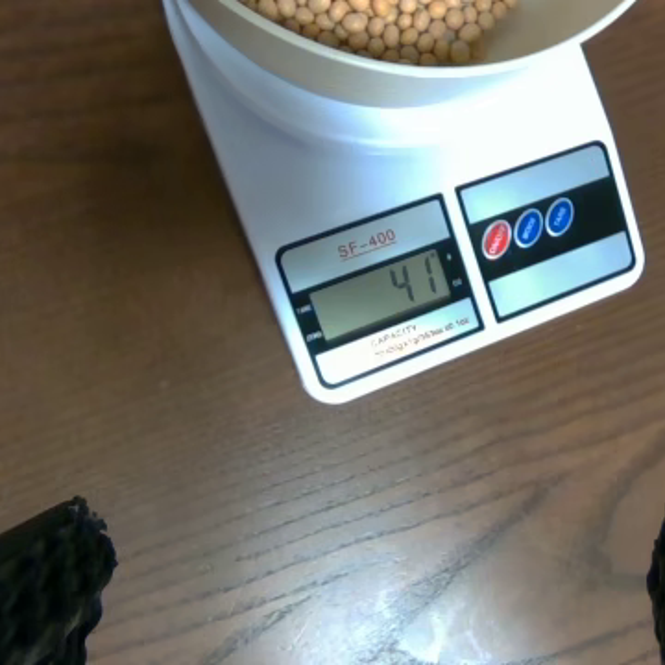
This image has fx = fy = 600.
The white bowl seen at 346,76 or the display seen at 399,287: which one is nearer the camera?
The white bowl is closest.

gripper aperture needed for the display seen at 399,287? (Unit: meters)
Around 0.019 meters, I'd say.

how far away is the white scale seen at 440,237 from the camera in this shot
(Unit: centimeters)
Close to 22.9 centimeters.

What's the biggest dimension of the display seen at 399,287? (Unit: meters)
It measures roughly 0.050 meters.

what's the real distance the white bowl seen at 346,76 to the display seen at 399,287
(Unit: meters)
roughly 0.089 meters

